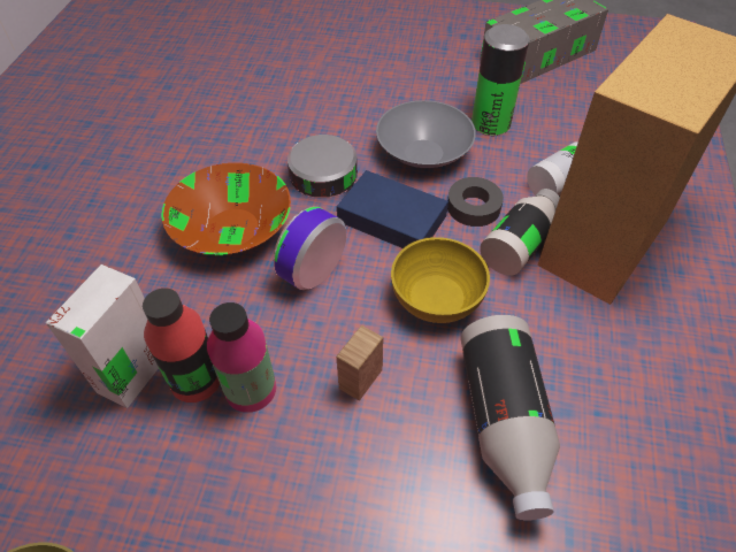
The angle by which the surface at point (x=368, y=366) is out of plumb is 1 degree.
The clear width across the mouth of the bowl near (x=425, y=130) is 0.12 metres.
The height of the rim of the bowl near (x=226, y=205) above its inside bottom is 0.04 metres.
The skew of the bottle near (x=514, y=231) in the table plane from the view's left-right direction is 52 degrees.
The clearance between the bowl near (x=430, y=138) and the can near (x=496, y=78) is 0.02 metres.
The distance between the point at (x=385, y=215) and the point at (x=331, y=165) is 0.10 metres.
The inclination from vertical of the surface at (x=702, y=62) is 90 degrees.
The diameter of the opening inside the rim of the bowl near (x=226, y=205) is 0.14 metres.
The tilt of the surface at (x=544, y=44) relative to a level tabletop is 90 degrees.
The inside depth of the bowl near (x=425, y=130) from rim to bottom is 0.03 metres.
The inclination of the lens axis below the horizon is 52 degrees.
